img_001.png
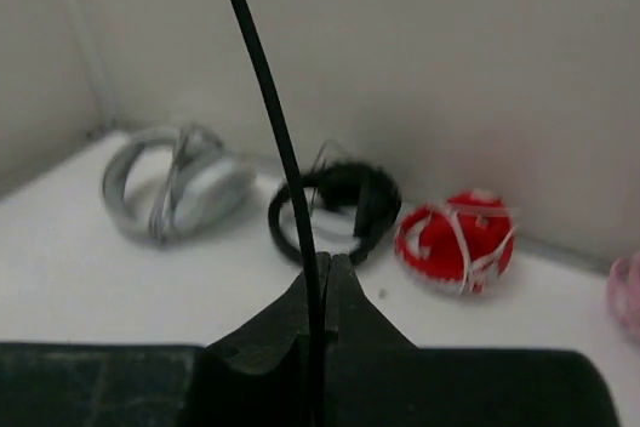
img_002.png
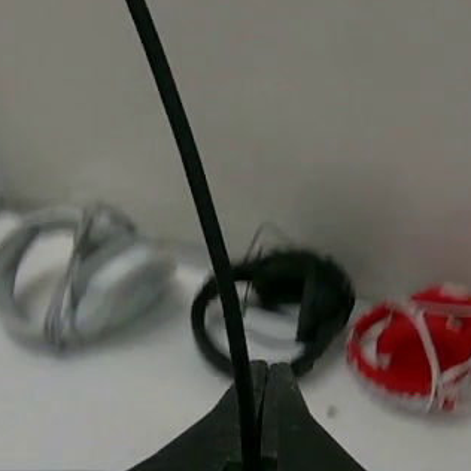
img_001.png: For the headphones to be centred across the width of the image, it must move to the right.
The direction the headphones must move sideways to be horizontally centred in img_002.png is right.
